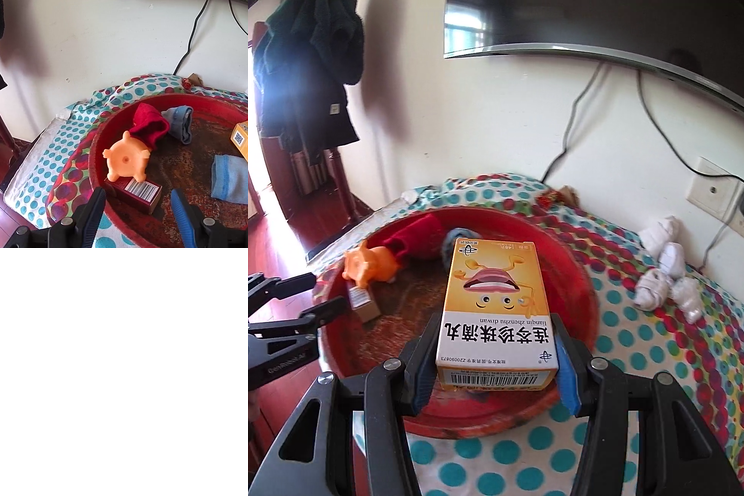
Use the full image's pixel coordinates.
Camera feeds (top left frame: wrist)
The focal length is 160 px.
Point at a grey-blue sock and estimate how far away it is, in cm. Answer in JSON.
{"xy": [180, 122], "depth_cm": 24.3}
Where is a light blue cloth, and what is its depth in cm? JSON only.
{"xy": [233, 181], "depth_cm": 17.7}
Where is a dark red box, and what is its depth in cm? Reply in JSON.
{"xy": [137, 193], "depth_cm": 17.1}
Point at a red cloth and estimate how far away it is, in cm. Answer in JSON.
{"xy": [149, 124], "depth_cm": 20.8}
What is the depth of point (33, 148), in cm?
50.8
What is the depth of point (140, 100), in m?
0.309
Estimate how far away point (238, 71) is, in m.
0.394
